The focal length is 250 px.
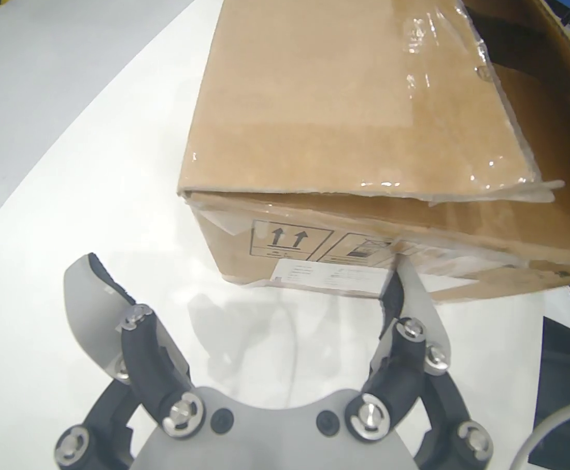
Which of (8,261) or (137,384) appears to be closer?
(137,384)

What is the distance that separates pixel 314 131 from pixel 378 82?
0.036 m

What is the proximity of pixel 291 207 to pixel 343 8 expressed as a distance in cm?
10.5

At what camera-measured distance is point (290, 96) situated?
0.301 ft

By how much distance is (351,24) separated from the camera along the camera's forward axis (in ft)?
0.361

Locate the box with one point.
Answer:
(363, 99)

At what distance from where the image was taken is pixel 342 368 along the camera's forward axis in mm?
215

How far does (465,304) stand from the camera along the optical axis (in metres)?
0.264

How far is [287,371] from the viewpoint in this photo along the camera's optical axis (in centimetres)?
20.8

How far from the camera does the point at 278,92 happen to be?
9.3 cm

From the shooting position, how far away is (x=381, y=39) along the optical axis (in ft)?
0.352

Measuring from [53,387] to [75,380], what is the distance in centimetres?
1.7

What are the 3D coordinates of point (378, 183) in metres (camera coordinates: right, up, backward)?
(0.028, 0.016, -0.077)

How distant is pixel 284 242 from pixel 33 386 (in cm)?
23.8

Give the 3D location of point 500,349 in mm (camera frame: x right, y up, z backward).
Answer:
(230, -122, -253)

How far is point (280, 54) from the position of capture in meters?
0.101

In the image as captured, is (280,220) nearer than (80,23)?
Yes

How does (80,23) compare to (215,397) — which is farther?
(80,23)
